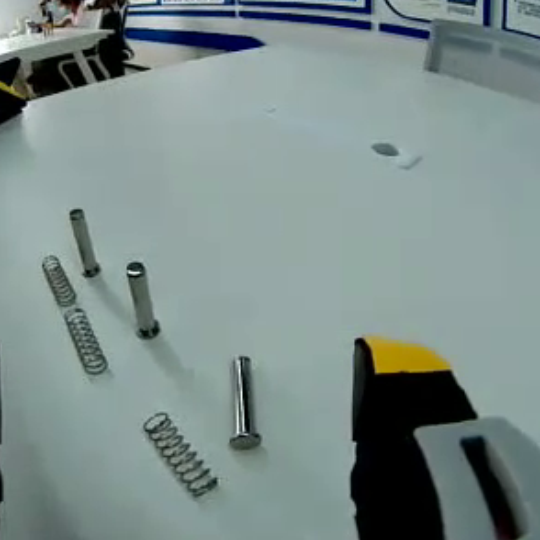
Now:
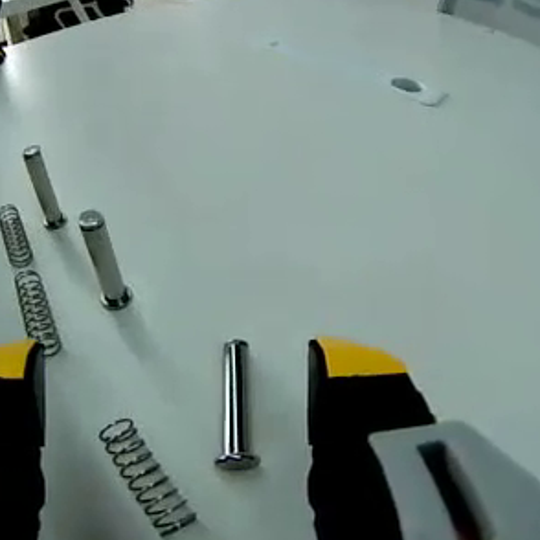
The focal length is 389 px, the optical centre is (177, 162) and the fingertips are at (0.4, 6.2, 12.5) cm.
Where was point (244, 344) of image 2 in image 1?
[247, 359]
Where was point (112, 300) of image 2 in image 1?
[145, 331]
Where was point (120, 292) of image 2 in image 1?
[151, 325]
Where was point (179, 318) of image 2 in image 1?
[198, 343]
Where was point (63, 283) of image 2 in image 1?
[103, 318]
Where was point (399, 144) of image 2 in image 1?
[377, 203]
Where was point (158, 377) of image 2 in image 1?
[184, 385]
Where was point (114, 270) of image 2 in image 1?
[149, 308]
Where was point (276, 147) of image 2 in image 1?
[274, 209]
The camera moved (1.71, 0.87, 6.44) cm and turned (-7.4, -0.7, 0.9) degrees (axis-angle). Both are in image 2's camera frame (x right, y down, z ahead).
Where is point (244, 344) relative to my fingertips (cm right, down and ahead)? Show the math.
Same point in image 1: (247, 359)
Lens distortion: too large to triangulate
Estimated depth: about 15.8 cm
Right of the camera: about 3.0 cm
Down from the camera: about 8.1 cm
Offset = (right, down, depth) - fingertips = (3.0, 8.1, 15.8) - (0.4, 6.2, 12.5) = (2.6, 1.9, 3.3) cm
Would the fingertips close on that exact spot? no
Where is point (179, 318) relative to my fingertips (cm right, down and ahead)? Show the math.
Same point in image 1: (198, 343)
Lens distortion: too large to triangulate
Estimated depth: about 18.2 cm
Right of the camera: about 0.1 cm
Down from the camera: about 7.8 cm
Offset = (right, down, depth) - fingertips = (0.1, 7.8, 18.2) - (0.4, 6.2, 12.5) = (-0.3, 1.6, 5.7) cm
Would the fingertips close on that exact spot? no
